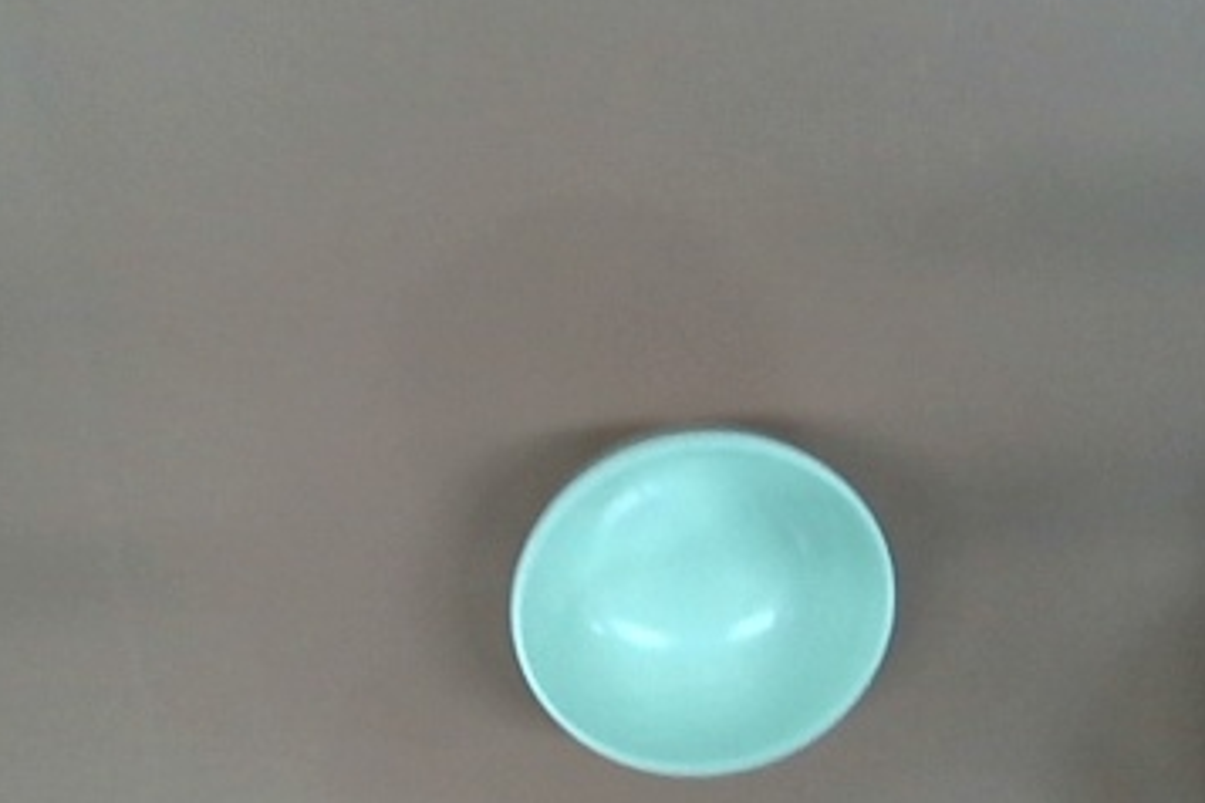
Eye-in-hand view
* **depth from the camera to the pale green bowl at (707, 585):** 505 millimetres
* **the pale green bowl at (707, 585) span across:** 135 millimetres
